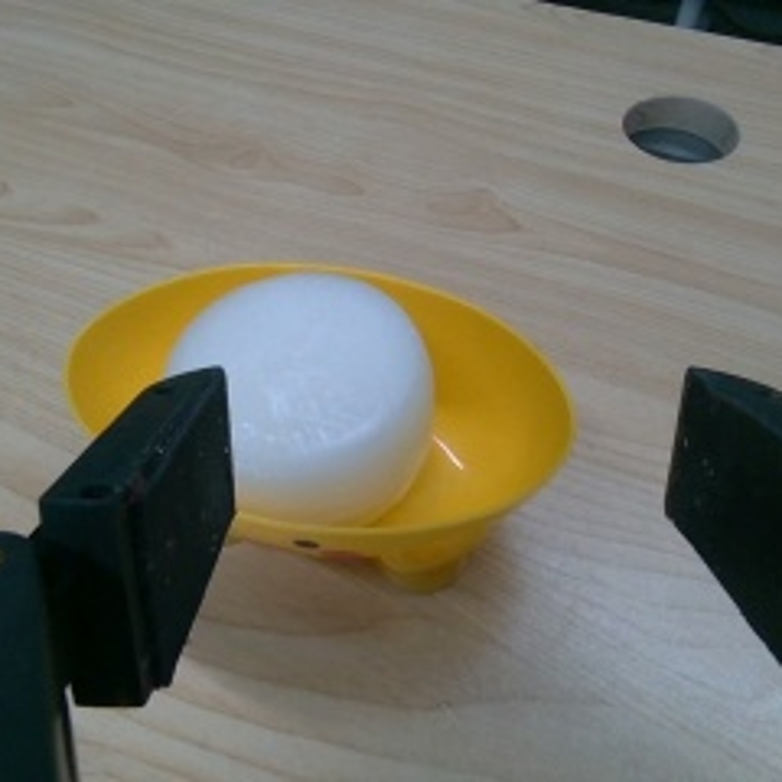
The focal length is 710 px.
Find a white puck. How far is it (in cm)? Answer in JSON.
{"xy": [307, 392], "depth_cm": 15.7}
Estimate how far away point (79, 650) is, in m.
0.072
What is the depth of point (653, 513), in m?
0.208
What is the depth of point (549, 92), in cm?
33.4
